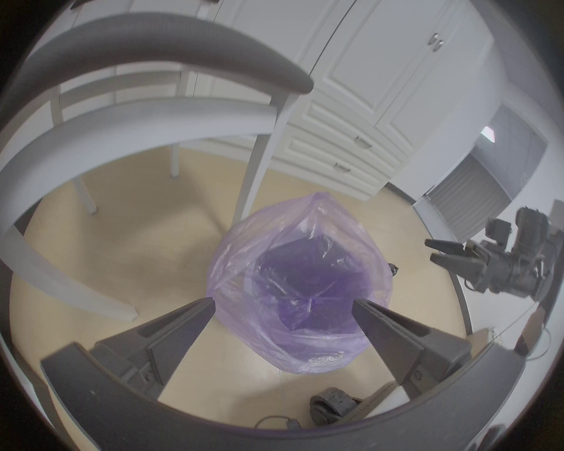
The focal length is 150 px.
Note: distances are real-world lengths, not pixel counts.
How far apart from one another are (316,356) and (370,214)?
3.445ft

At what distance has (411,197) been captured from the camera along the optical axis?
1.852 metres

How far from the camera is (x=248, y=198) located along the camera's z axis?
296 millimetres

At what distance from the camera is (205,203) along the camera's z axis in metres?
0.497

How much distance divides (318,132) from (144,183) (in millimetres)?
753

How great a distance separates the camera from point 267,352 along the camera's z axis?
133 millimetres

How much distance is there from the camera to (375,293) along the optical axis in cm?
22.8

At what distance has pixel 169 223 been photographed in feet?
1.312

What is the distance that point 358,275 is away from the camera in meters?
0.247

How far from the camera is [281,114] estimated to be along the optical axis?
17.8 centimetres

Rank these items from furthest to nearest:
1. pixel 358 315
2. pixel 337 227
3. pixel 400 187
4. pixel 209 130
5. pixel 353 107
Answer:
pixel 400 187 > pixel 353 107 > pixel 337 227 > pixel 209 130 > pixel 358 315

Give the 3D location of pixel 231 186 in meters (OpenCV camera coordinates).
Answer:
(-0.208, -0.166, 0.599)

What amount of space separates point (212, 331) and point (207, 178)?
0.544m

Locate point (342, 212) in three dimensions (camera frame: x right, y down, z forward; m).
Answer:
(0.099, -0.023, 0.237)

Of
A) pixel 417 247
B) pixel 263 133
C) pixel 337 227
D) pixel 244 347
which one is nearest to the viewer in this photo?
pixel 263 133

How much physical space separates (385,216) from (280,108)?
125.2 cm

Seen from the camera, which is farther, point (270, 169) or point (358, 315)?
point (270, 169)

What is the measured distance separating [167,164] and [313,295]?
28.30 inches

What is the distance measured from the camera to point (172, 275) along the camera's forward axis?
0.328 metres

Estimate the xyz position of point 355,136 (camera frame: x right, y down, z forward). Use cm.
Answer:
(35.9, -43.7, 63.4)

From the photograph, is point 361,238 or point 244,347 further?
point 244,347

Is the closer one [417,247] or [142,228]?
[142,228]

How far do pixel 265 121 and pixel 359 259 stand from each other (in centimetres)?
25.8
